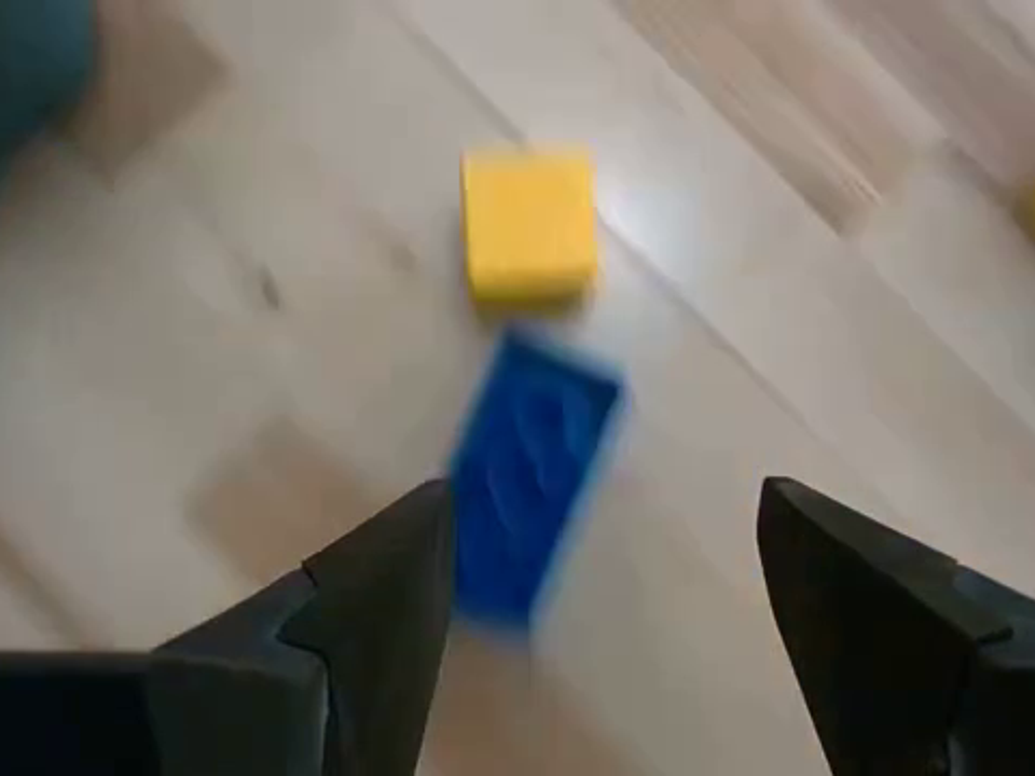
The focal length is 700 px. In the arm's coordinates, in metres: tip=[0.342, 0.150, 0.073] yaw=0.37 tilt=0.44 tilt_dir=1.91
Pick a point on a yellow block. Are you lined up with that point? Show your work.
Yellow block: pixel (529, 225)
Where the gripper would land: (579, 491)
Error right in the image ≈ -0.011 m
Error up in the image ≈ 0.059 m
Image right, in the arm's axes = (cos(yaw), sin(yaw)) = (cos(0.37), sin(0.37)) = (0.932, 0.362)
Image up, in the arm's axes = (-sin(yaw), cos(yaw)) = (-0.362, 0.932)
Move = error right · image right + error up · image up = -0.011 · (0.932, 0.362) + 0.059 · (-0.362, 0.932) = (-0.032, 0.051) m
Goal = tip + move = (0.342, 0.150) + (-0.032, 0.051) = (0.310, 0.201) m
Length of the move = √((-0.032)² + 0.051²) = 0.060 m
Lined up (within 0.02 m)? 0.060 ≥ 0.02, so no
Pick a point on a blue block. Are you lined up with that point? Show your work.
Blue block: pixel (529, 496)
Where the gripper would land: (579, 491)
Error right in the image ≈ -0.011 m
Error up in the image ≈ -0.001 m
Image right, in the arm's axes = (cos(yaw), sin(yaw)) = (cos(0.37), sin(0.37)) = (0.932, 0.362)
Image up, in the arm's axes = (-sin(yaw), cos(yaw)) = (-0.362, 0.932)
Move = error right · image right + error up · image up = -0.011 · (0.932, 0.362) + (-0.001) · (-0.362, 0.932) = (-0.010, -0.005) m
Goal = tip + move = (0.342, 0.150) + (-0.010, -0.005) = (0.332, 0.145) m
Length of the move = √((-0.010)² + (-0.005)²) = 0.011 m
Lined up (within 0.02 m)? 0.011 < 0.02, so yes
